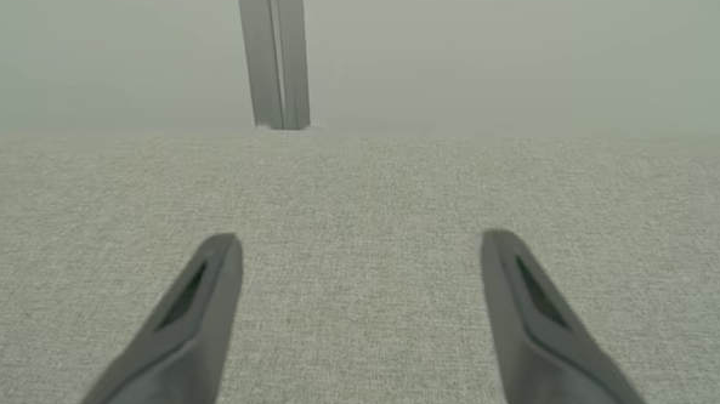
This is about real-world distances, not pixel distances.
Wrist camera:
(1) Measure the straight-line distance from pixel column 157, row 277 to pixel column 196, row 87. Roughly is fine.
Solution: 0.53 m.
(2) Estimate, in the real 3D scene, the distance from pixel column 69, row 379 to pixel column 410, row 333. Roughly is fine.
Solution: 0.15 m.
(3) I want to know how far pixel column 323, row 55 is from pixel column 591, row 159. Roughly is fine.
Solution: 0.42 m.
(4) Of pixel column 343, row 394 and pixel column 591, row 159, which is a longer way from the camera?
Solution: Pixel column 591, row 159.
